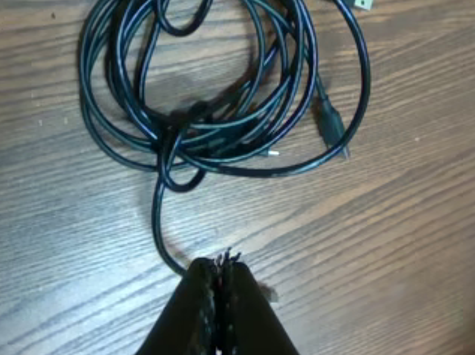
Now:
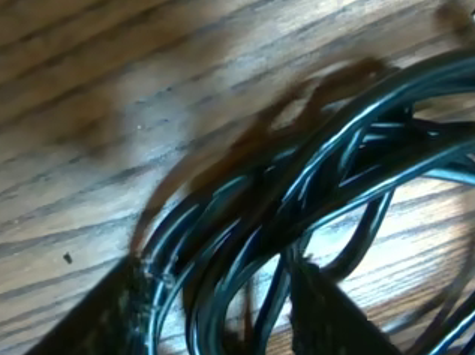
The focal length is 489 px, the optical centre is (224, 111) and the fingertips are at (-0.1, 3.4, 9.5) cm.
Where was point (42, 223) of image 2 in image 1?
out of view
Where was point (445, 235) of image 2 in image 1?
[237, 45]
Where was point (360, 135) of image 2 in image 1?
out of view
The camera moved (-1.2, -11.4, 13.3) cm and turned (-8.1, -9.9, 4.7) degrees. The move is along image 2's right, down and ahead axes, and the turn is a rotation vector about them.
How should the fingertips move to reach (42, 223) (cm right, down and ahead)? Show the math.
Same point in image 1: out of view, so can't triangulate
Depth by eye ~ 11.3 cm
Right of the camera = (x - centre x) * depth / focal length = (42 - 224) * 11.3 / 489 = -4.2 cm
Down from the camera = (y - centre y) * depth / focal length = (223 - 111) * 11.3 / 489 = 2.6 cm
From the fingertips = (right, down, depth) - fingertips = (-4.2, 2.6, 11.3) - (-0.1, 3.4, 9.5) = (-4.1, -0.8, 1.8) cm
Between the fingers? no
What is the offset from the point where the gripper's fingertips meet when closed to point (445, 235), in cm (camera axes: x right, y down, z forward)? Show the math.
Same point in image 1: (237, 45)
Lens distortion: small
Without the rotation = (237, 45) rotated by (8.1, 9.9, -4.7) degrees = (316, -34)
Shift in y = -34 - 235 = -269 px
Pixels from centre = -34 - 111 = -145 px
Depth = (focal length * move down - pixels from centre * move ahead) / shift = (489 * (-11.4) - (-145) * 13.3) / (-269) = (-5574.6 - (-1928.5)) / (-269) = -3646.1 / (-269) = 13.6 cm
Right of the camera = (x - centre x) * depth / focal length = (445 - 224) * 13.6 / 489 = 6.1 cm
Down from the camera = (y - centre y) * depth / focal length = (235 - 111) * 13.6 / 489 = 3.4 cm
From the fingertips = (right, down, depth) - fingertips = (6.1, 3.4, 13.6) - (-0.1, 3.4, 9.5) = (6.2, 0.0, 4.1) cm
Between the fingers? no
